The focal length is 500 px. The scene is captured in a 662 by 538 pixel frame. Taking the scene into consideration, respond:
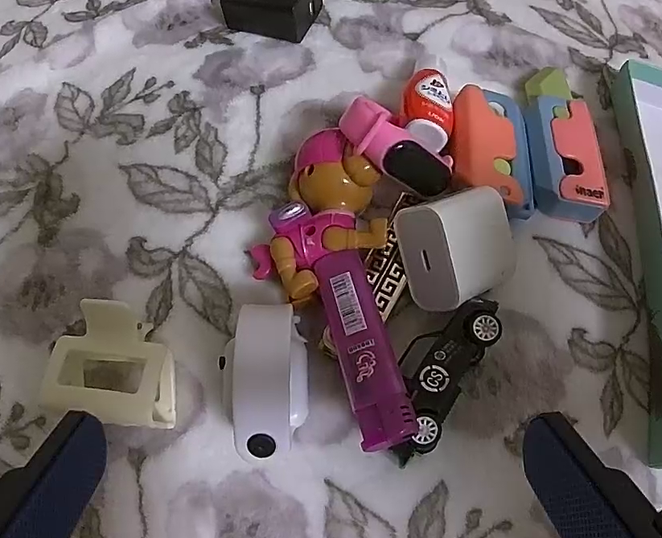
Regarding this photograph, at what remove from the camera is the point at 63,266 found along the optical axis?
0.22 metres

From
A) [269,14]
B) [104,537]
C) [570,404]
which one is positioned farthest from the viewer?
[269,14]

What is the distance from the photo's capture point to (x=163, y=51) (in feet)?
0.91

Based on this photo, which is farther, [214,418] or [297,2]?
[297,2]

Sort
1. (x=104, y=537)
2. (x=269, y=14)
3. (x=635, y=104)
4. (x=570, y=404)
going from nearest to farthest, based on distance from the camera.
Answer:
(x=104, y=537) → (x=570, y=404) → (x=635, y=104) → (x=269, y=14)

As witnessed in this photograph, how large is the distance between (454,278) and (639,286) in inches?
4.74

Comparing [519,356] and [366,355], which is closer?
[366,355]

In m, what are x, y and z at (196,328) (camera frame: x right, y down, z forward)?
(-0.059, 0.026, 0.210)

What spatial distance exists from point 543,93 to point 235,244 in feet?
0.62

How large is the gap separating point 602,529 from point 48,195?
0.906 feet

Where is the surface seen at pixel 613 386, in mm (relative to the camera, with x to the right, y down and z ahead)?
(133, 55, 202)

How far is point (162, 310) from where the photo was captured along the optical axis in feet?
0.70

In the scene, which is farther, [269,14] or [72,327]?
[269,14]

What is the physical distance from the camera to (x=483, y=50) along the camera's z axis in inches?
11.00

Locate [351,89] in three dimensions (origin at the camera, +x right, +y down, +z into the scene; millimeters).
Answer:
(12, -100, 264)

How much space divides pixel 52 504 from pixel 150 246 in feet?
0.54

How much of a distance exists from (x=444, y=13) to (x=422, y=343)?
0.23 metres

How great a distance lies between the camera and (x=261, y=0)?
10.15 inches

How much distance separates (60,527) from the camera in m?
0.08

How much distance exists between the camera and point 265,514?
0.18m

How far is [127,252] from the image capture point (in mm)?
224

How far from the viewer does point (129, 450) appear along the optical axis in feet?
0.62

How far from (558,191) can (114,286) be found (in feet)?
0.71
